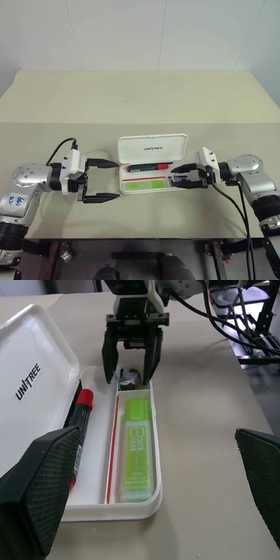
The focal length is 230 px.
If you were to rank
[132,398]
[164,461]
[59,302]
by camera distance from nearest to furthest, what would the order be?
[164,461], [132,398], [59,302]

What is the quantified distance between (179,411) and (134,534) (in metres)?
0.129

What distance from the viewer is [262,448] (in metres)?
0.080

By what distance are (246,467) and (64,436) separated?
0.074 metres

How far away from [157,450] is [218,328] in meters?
0.273

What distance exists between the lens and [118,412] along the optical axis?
0.230 metres

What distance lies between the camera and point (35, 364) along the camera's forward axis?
0.202 metres

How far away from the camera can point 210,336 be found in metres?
0.372

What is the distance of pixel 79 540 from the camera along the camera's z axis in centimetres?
14.3

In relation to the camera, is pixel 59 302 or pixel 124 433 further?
pixel 59 302

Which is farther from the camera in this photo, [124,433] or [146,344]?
[146,344]

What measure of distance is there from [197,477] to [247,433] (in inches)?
3.49

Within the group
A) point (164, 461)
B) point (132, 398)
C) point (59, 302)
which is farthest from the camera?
point (59, 302)

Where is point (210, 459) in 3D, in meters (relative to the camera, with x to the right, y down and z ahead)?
(0.057, 0.033, 0.186)

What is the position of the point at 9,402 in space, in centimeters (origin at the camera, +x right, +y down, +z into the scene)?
(-9.1, -1.2, 16.1)

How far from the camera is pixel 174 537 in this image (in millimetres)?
141

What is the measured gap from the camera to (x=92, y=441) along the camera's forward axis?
0.212 metres

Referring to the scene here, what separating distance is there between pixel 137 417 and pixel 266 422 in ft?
0.404

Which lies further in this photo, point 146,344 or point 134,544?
point 146,344

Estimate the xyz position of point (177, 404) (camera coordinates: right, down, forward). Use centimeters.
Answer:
(4.0, -1.6, 24.3)

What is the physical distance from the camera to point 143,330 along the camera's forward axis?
0.898 ft

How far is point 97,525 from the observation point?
152 millimetres

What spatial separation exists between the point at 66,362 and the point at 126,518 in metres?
0.178
